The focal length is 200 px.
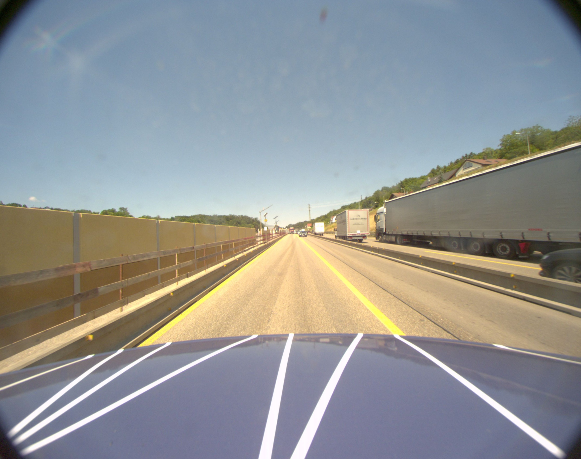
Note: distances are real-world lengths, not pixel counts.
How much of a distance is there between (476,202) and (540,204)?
2561mm

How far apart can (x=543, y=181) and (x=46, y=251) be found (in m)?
17.9

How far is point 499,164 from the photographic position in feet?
121

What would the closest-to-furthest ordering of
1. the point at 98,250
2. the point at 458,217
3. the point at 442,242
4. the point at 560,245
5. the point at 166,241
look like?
1. the point at 560,245
2. the point at 98,250
3. the point at 458,217
4. the point at 442,242
5. the point at 166,241

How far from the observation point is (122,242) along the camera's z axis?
35.1 ft

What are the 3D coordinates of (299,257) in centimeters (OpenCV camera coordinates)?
(48, 156, 1258)

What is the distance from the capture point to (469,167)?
64319 mm

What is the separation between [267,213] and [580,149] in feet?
68.0

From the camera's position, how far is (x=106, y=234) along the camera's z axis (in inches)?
383

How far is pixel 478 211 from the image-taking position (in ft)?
31.9

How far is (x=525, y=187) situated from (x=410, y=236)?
8.04 metres

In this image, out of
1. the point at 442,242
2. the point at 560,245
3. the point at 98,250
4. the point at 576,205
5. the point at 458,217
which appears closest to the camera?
the point at 560,245

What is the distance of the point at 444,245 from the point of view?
38.9ft

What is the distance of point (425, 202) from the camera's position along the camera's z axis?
13525mm

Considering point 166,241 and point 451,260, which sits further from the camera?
point 166,241

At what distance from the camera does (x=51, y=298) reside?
744cm

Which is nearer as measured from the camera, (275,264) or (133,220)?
(275,264)

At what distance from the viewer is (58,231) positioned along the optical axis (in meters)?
7.79

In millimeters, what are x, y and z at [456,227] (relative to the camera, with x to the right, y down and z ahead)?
(8895, -243, 10998)

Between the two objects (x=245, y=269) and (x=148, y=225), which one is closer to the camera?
(x=245, y=269)

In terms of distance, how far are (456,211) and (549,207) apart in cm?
398

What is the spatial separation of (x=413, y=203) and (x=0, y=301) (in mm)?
17677

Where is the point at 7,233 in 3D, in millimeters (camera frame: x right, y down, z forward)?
(-8928, 49, 6403)
